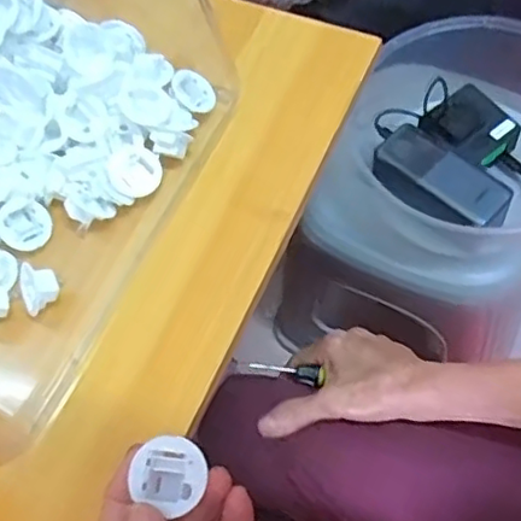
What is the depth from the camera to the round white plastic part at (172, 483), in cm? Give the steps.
Edge pixels: (168, 435), (168, 520)
True size across the line of sight ≈ 3.6 cm
Size in pixels = 520 - 435 = 85 px
Focal length ≈ 700 px
Distance = focal length · true size / size in pixels = 700 · 3.6 / 85 = 29.6 cm
